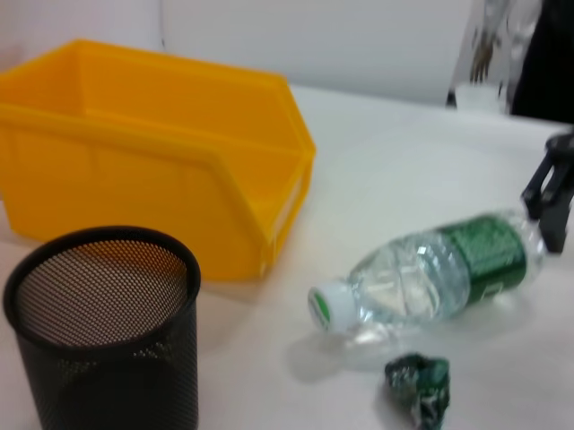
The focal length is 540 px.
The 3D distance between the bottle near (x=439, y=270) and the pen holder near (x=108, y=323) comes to 202 mm.
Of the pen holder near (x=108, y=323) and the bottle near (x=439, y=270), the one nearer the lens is the pen holder.
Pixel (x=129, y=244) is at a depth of 274 mm.
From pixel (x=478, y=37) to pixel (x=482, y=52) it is 62 mm.
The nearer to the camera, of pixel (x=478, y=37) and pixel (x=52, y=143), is pixel (x=52, y=143).
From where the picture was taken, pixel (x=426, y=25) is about 694 mm away.
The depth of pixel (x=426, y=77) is 730 mm.
